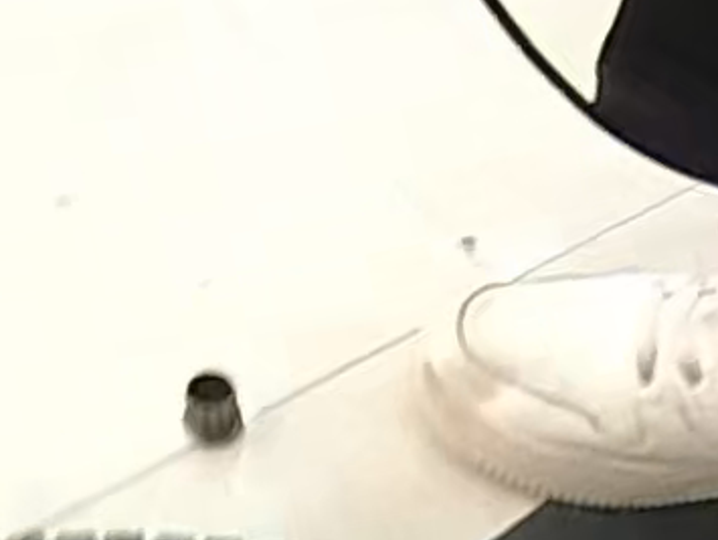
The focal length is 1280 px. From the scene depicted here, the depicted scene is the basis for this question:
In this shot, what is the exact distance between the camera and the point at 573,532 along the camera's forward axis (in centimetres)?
52.0

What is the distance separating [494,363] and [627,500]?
0.08 metres

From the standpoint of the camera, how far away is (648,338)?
51.1cm

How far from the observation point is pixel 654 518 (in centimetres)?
52.7

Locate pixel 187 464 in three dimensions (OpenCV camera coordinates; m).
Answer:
(-0.074, 0.083, 0.545)

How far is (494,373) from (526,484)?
0.05 meters

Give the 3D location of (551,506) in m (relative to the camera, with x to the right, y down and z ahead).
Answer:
(0.080, 0.099, 0.532)

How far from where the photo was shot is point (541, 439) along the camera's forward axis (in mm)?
522

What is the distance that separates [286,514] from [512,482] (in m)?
0.10

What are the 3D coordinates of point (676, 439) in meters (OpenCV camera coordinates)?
(0.124, 0.067, 0.499)

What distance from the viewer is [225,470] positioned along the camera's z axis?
54.4 cm

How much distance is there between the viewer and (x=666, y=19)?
0.43 m

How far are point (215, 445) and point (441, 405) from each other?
0.10m

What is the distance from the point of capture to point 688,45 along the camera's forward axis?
43.3cm

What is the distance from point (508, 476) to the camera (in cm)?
53.5

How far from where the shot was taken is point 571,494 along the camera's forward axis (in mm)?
532
